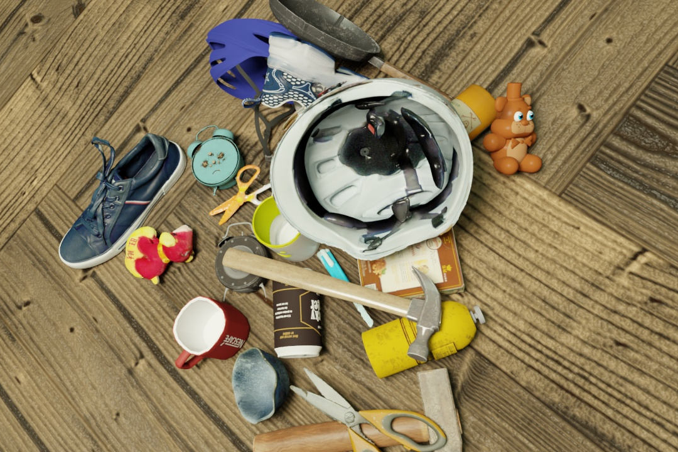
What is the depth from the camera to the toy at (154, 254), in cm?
98.4
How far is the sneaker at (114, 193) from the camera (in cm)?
100.9
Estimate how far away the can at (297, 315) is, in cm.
87.2
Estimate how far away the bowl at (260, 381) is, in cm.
85.8
